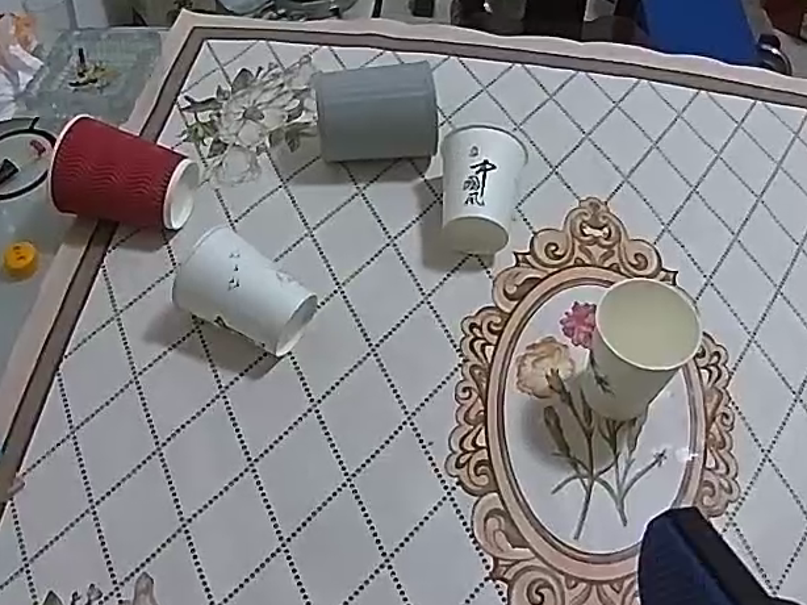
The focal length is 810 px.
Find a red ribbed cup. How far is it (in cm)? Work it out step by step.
Pixel: (117, 186)
Opposite edges: (110, 223), (135, 136)
Size in pixels = sqrt((135 - 110)^2 + (223 - 136)^2) = 91 px
Physical size ≈ 7.6 cm
Depth = focal length * physical size / size in pixels = 810 * 7.6 / 91 = 67.6 cm
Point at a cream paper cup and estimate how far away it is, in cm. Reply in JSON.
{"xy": [636, 346], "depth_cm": 49.0}
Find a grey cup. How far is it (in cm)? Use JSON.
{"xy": [373, 116], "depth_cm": 67.7}
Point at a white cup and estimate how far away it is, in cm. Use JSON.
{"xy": [239, 295], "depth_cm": 57.6}
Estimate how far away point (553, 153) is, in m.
0.72
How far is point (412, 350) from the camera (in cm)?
60.2
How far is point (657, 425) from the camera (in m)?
0.54
